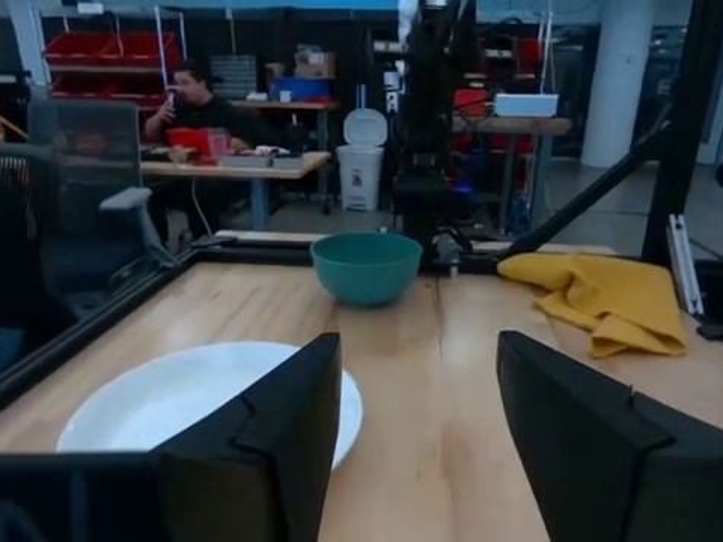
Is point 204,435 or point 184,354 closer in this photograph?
point 204,435

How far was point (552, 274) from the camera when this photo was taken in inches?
27.41

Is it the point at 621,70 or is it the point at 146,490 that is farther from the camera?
the point at 621,70

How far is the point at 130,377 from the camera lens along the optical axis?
44.8cm

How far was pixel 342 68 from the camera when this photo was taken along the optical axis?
13.173ft

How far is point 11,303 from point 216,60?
3095 mm

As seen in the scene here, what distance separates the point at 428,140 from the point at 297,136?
7.608ft

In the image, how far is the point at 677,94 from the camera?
0.690 m

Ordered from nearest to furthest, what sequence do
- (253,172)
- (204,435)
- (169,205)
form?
(204,435) → (253,172) → (169,205)

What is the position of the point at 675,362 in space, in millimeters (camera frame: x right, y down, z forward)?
(350, 102, 525)

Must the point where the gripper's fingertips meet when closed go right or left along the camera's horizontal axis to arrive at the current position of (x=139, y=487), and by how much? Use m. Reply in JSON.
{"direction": "left", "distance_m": 0.030}

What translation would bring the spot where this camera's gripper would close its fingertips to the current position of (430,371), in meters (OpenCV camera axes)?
(0.057, 0.084, 0.397)

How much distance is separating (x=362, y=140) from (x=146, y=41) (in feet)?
5.911

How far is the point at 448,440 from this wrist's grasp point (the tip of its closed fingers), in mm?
320

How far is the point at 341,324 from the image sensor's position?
0.605 m

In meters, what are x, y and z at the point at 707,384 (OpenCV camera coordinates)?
(0.356, 0.117, 0.482)

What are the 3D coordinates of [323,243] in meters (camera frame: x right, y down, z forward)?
(-0.054, -0.039, 0.694)

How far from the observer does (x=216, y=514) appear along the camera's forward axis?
0.138ft

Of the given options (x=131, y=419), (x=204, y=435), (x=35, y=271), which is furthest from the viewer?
(x=35, y=271)

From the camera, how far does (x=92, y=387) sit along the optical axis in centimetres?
46.7

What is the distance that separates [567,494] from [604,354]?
0.523 metres

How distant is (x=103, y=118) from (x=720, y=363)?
2334 millimetres

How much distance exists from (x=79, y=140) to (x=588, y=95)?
4.365m

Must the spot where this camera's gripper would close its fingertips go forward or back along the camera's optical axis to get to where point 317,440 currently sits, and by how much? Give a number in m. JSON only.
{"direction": "back", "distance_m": 0.029}

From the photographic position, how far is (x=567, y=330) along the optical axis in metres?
0.601

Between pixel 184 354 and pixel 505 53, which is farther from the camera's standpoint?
pixel 505 53

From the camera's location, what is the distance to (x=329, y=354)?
92 mm
